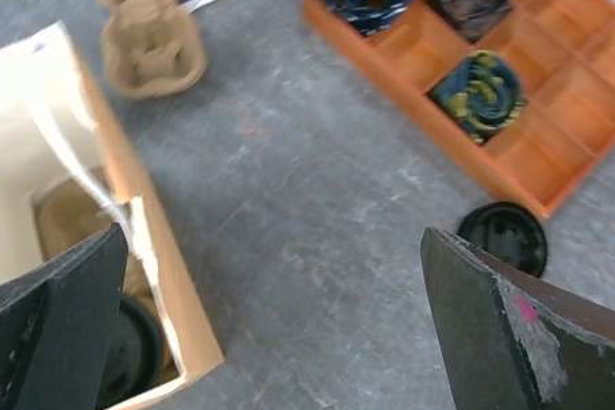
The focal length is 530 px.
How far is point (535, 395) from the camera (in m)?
0.085
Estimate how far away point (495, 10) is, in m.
0.572
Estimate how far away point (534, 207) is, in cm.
51.7
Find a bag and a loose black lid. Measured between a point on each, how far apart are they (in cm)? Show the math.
Bag: at (168, 301), depth: about 27.8 cm
Loose black lid: at (503, 237), depth: about 53.3 cm
Gap across the image: about 28.5 cm
Depth gap = 53.3 - 27.8 = 25.5 cm
Straight-line distance = sqrt(gap across the image^2 + depth gap^2) = sqrt(28.5^2 + 25.5^2) = 38.2 cm
